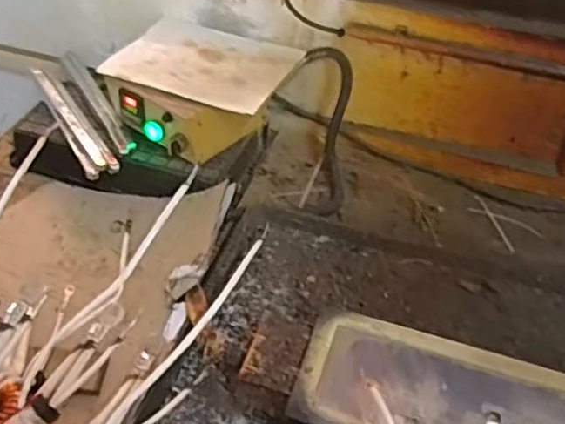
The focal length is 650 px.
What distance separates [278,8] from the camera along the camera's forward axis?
101.4 centimetres

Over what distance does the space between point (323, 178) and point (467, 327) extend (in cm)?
33.9

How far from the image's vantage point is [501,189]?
1.047 m

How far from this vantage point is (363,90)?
1.027 metres

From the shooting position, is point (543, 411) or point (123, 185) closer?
point (543, 411)

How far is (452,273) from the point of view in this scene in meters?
0.859

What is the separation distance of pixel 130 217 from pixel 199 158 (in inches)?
5.17

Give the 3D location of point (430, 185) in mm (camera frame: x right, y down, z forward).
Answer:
(228, -42, 1024)

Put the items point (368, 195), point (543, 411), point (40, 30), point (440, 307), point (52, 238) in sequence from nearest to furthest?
point (543, 411) → point (440, 307) → point (52, 238) → point (368, 195) → point (40, 30)

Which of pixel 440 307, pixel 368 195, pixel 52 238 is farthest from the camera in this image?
pixel 368 195

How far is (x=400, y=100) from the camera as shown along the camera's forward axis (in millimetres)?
1024

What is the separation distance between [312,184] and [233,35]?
276mm

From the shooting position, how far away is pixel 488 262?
0.884m

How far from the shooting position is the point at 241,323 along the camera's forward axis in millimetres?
780

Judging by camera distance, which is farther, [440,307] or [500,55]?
[500,55]

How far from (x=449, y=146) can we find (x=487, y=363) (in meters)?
0.471

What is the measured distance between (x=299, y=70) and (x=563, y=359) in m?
0.555

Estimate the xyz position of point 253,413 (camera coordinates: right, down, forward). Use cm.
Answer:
(-3.1, 21.1, 68.6)

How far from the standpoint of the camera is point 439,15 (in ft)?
3.033

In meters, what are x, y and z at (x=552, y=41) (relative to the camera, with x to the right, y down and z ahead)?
(0.371, -0.236, 0.918)

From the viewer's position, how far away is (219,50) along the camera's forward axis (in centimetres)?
101.4

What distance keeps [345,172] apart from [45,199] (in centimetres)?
46.0

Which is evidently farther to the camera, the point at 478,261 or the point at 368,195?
the point at 368,195
